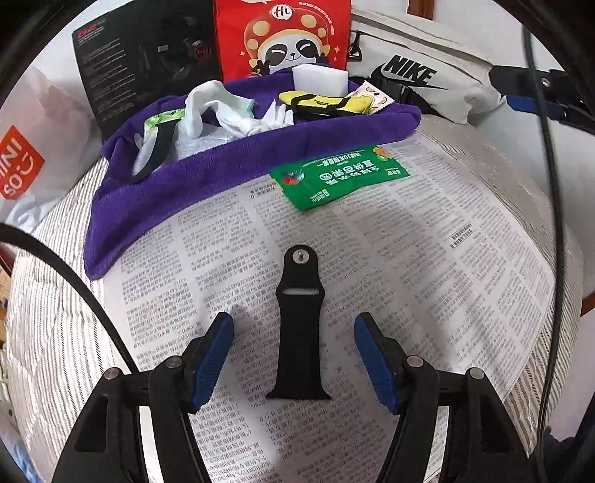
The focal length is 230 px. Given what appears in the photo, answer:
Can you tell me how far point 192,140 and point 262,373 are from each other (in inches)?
8.78

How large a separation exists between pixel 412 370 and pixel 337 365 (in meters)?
0.05

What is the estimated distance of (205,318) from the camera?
12.3cm

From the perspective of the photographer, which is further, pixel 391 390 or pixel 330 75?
pixel 330 75

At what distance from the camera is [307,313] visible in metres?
0.12

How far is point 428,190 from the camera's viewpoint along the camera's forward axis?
184 millimetres

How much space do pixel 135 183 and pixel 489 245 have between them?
0.973ft

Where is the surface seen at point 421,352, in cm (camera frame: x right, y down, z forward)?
(7.4, 5.5, 10.9)

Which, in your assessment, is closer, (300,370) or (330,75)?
(300,370)

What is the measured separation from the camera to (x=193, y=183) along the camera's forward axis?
157mm

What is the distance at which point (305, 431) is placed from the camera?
9.0 cm

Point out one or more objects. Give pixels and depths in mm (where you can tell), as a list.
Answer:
- black rubber watch strap (300, 326): 120 mm
- grey-and-white striped cover (55, 334)
- rumpled purple terry towel (230, 167): 164 mm
- green foil sachet (338, 176): 183 mm

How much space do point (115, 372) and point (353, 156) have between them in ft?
0.76

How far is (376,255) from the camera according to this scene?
14.6 cm

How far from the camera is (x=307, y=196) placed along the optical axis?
17.0 cm

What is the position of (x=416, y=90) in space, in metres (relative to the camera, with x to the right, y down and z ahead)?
(0.223, -0.306, 0.286)

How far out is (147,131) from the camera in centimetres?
20.0

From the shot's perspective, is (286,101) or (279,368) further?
(286,101)
